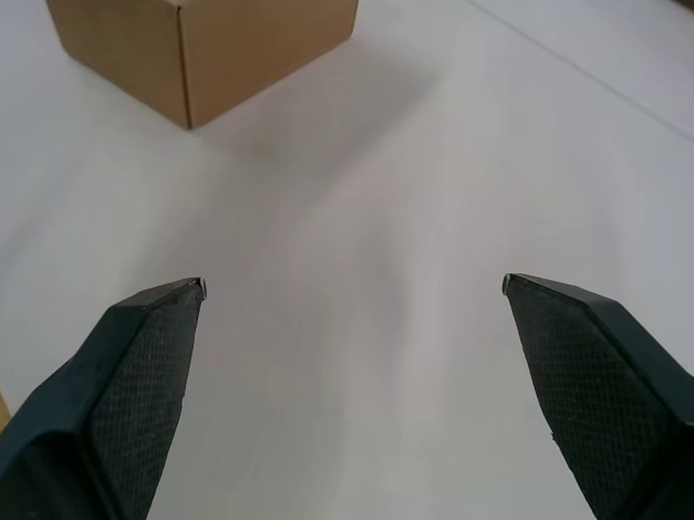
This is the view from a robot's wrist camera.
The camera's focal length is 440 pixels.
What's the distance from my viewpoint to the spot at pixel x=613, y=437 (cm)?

The spot at pixel x=613, y=437 sits about 6.6 cm away.

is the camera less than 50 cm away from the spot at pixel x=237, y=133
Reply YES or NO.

YES.

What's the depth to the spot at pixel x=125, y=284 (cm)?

It's roughly 15.3 cm from the lens.

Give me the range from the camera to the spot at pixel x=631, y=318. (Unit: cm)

Somewhere near 7.1 cm.

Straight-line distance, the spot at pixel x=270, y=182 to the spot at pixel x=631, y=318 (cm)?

About 16.0 cm, straight-line.

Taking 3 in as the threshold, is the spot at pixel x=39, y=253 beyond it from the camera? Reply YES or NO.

YES.

